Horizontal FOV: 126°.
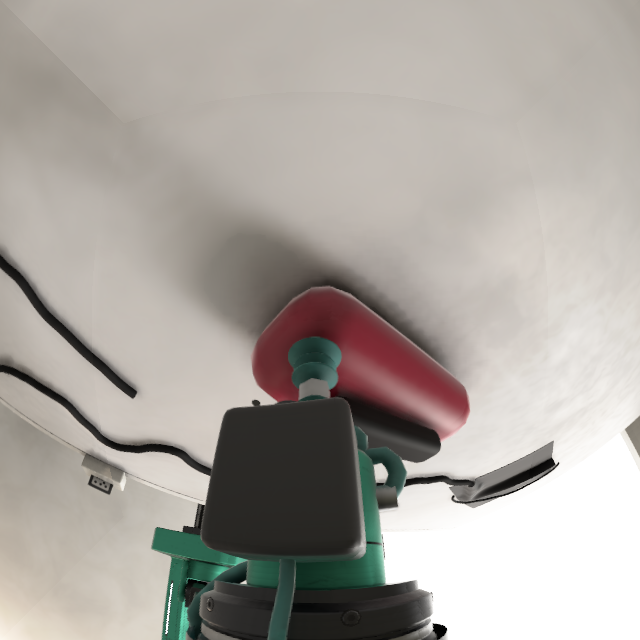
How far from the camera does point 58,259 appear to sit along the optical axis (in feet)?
0.551

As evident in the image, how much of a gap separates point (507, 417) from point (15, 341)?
65.0 centimetres

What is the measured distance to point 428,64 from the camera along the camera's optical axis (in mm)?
107

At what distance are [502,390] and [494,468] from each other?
284mm

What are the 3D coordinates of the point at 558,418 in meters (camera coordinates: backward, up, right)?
(-0.340, -0.159, 0.385)

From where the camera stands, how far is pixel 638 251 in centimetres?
16.4

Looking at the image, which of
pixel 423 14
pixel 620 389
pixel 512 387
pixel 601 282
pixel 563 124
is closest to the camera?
pixel 423 14

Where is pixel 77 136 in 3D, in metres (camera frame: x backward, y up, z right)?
(-0.116, 0.121, -0.159)

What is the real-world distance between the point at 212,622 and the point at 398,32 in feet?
0.773

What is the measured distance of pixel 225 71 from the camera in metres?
0.109

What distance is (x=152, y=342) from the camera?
0.222 meters

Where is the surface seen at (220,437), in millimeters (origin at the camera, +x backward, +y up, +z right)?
(-61, -27, -23)

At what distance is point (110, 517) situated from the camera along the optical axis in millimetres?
1428

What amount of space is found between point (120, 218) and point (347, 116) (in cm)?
15.7

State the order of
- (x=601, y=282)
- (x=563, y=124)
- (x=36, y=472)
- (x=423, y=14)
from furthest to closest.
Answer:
(x=36, y=472), (x=601, y=282), (x=563, y=124), (x=423, y=14)

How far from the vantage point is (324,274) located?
0.617 feet

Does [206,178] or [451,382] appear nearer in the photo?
[206,178]

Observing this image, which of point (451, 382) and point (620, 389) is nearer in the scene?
point (451, 382)

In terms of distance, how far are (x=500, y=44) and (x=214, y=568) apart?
1.184 meters

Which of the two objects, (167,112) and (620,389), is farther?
(620,389)

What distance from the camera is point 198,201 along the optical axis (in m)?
0.155

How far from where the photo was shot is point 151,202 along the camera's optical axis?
152mm

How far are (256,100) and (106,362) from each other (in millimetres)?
271
